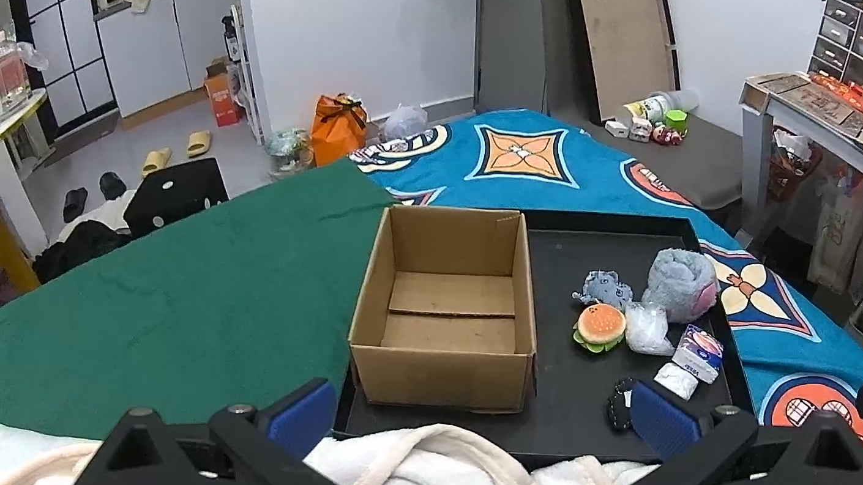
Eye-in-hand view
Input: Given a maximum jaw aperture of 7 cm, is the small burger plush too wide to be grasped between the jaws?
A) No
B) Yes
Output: A)
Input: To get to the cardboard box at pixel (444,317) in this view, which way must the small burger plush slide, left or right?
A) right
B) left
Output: B)
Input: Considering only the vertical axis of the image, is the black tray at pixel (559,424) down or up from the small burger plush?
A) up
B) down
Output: B)
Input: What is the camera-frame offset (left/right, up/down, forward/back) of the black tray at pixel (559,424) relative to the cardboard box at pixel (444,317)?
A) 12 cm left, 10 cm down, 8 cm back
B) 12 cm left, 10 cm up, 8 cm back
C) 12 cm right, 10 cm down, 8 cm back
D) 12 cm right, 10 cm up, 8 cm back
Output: C)
